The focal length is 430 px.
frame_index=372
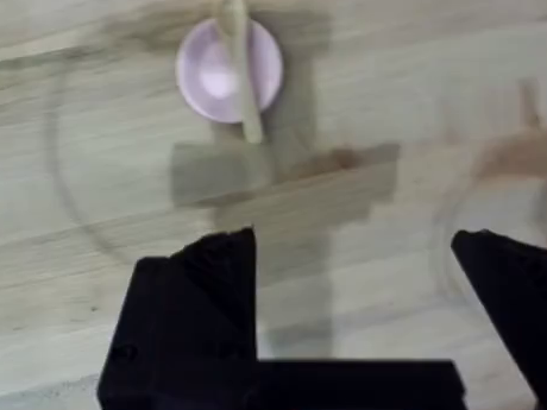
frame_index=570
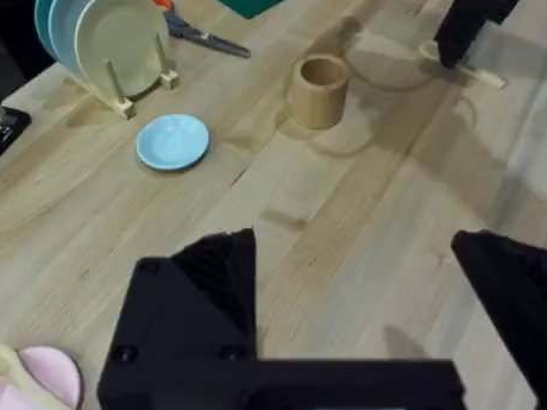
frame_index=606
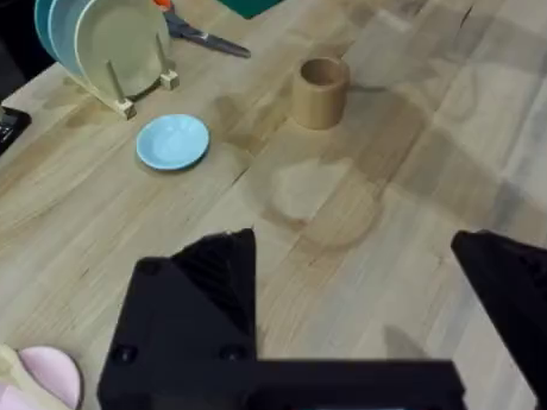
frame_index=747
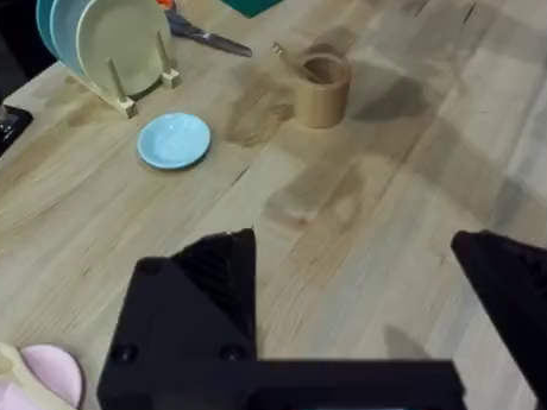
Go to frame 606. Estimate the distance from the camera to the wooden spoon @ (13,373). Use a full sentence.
Along the camera's viewing axis, the wooden spoon @ (13,373) is 32.4 centimetres out.
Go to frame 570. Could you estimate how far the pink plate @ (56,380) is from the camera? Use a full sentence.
The range from the camera to the pink plate @ (56,380) is 33.1 centimetres.
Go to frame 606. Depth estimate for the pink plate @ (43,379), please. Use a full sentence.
Measured from the camera, the pink plate @ (43,379) is 33.3 centimetres away.
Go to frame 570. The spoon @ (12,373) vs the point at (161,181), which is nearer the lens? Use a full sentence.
Comparing the spoon @ (12,373) with the point at (161,181), the nearer to the camera is the spoon @ (12,373).
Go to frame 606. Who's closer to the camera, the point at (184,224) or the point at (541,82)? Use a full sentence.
Of the point at (184,224) and the point at (541,82), the camera is closer to the point at (184,224).
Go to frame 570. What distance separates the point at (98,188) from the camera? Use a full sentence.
The distance between the camera and the point at (98,188) comes out to 44.5 centimetres.
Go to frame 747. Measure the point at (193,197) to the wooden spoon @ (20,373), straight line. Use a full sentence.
Measured in 3D, the distance from the point at (193,197) to the wooden spoon @ (20,373) is 21.0 centimetres.
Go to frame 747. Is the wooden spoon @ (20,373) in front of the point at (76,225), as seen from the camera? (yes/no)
Yes
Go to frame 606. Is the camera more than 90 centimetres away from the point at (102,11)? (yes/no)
No
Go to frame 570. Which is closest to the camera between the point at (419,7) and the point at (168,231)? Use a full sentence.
The nearer to the camera, of the point at (419,7) and the point at (168,231), is the point at (168,231).
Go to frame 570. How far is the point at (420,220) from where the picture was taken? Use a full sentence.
The distance between the lens and the point at (420,220) is 42.2 centimetres.
